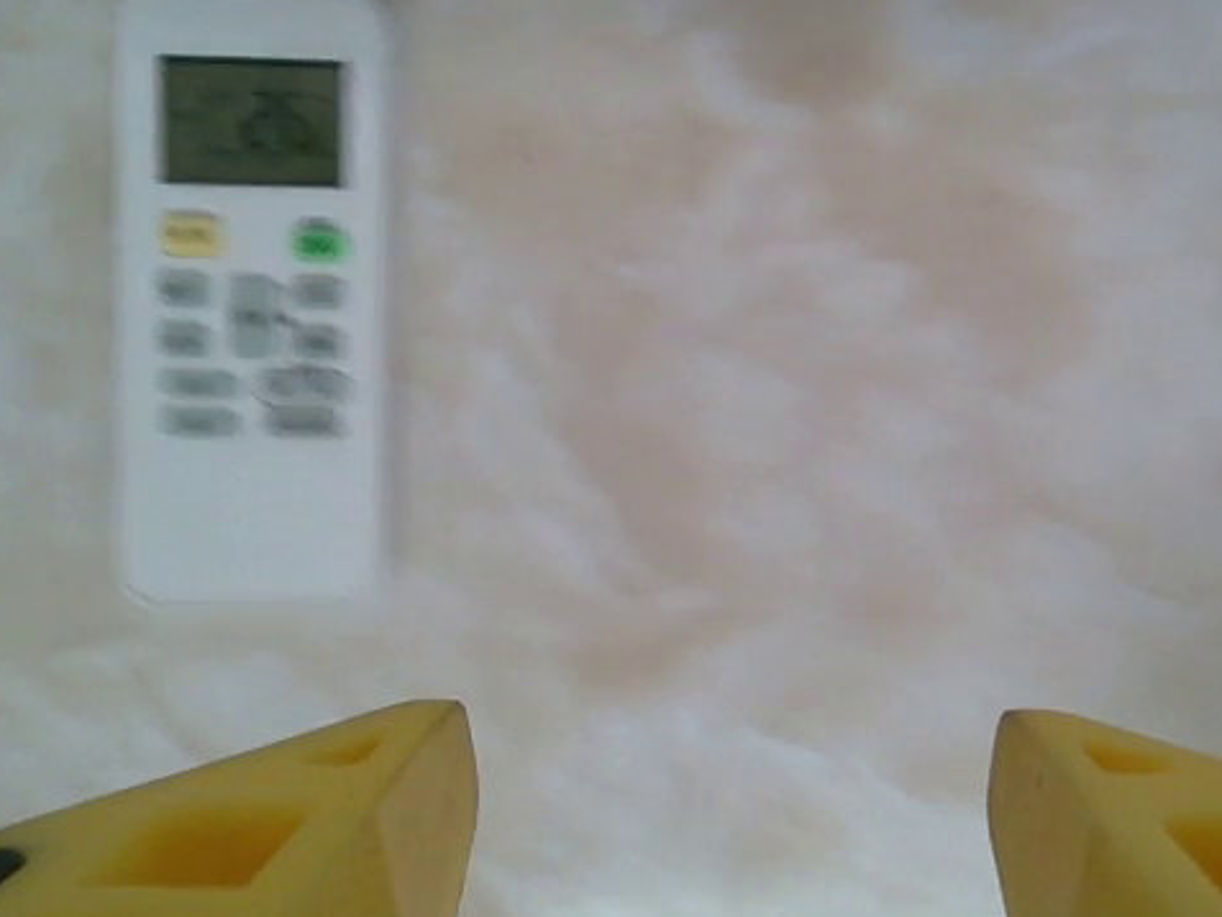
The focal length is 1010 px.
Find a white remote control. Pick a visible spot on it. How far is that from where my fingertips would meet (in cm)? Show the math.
Where the fingertips would meet: at (734, 755), depth ≈ 9.4 cm
White remote control: at (249, 85), depth ≈ 20.8 cm
Ahead = object depth - fingertip depth = 20.8 - 9.4 = 11.4 cm
Right of the fingertips ≈ -10.0 cm
Down from the fingertips ≈ -9.7 cm
Distance = √(ahead² + right² + down²) = √(11.4² + (-10.0)² + (-9.7)²) = 18.0 cm
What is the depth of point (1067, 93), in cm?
23.9
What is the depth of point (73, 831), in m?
0.066
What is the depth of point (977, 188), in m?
0.238
